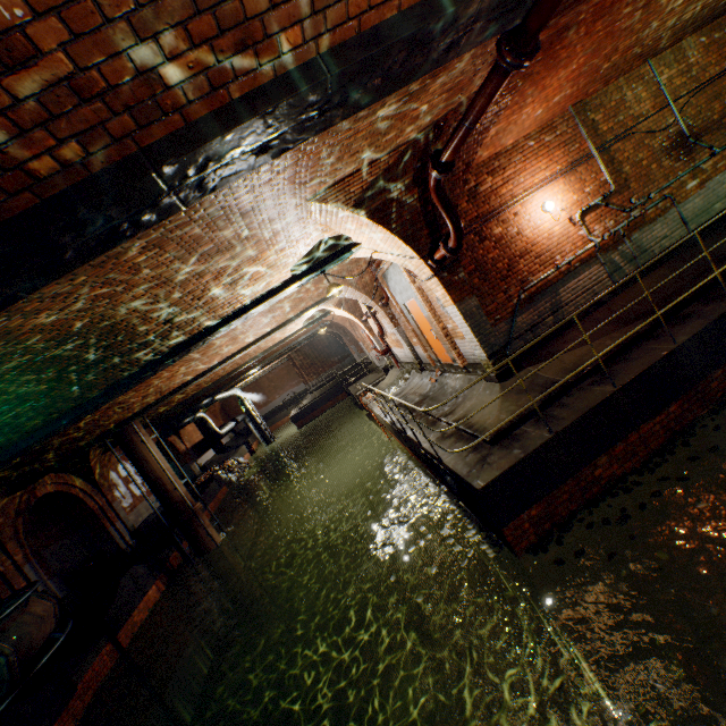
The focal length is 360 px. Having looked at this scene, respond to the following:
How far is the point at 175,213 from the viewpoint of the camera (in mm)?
2707

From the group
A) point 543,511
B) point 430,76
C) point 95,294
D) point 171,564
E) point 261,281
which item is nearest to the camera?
point 430,76

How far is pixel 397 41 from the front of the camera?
2.39 m

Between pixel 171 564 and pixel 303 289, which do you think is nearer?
pixel 303 289

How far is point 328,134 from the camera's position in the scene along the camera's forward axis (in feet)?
11.5

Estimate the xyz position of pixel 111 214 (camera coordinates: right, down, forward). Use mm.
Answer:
(-1605, -945, 2318)

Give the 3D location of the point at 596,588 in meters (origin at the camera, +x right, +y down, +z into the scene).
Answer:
(3.56, 3.44, 5.55)

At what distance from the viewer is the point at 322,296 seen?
12141mm

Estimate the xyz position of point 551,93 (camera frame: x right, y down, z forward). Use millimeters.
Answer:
(3563, -5082, 6848)

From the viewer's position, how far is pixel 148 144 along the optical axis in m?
2.17

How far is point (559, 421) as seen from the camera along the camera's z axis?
5.60 m

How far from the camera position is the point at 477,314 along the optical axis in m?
7.42

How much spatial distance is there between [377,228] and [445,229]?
1.44 meters

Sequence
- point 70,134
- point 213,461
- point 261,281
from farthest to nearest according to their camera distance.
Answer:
1. point 213,461
2. point 261,281
3. point 70,134

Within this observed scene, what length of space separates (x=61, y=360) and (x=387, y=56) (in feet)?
18.5

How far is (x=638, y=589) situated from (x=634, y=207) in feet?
24.8

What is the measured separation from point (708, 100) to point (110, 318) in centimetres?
1305

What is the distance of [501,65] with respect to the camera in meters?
3.35

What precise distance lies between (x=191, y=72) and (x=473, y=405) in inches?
282

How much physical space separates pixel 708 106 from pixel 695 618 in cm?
1064

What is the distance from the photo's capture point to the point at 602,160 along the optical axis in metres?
8.00

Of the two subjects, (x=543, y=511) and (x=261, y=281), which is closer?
(x=543, y=511)

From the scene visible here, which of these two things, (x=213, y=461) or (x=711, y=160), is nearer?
(x=711, y=160)
